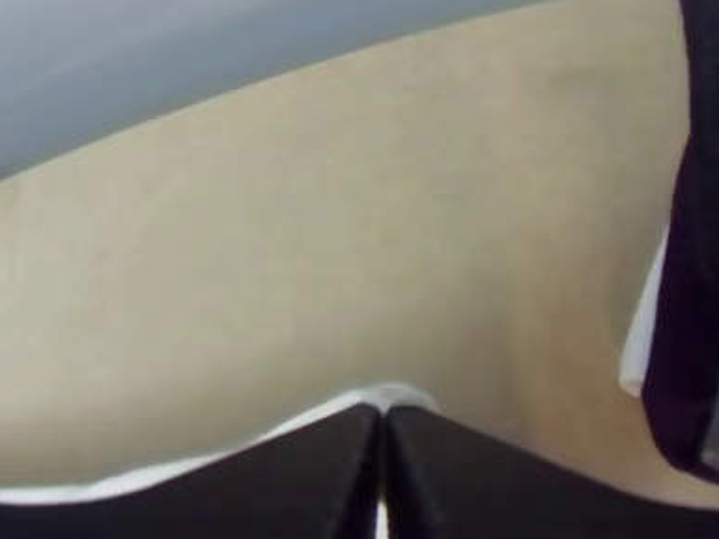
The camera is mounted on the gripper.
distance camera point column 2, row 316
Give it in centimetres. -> Approx. 30.0cm
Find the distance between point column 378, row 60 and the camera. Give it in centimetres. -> Approx. 25.9cm
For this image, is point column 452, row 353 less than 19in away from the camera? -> Yes
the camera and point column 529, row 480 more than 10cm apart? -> No
